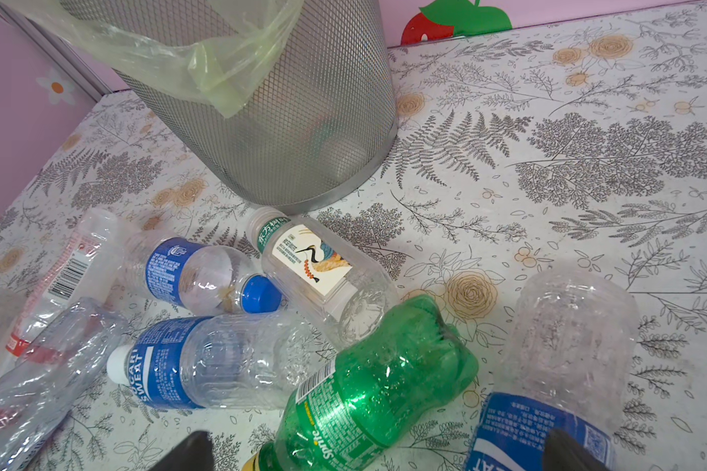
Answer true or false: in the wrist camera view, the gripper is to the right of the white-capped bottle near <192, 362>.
true
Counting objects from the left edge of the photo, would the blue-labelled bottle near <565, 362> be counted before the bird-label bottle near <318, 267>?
no
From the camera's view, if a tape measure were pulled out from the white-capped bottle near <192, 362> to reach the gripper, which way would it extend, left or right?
right
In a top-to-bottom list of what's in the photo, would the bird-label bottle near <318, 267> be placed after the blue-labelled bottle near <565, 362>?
no
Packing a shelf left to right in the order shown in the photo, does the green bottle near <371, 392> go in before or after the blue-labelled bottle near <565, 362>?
before
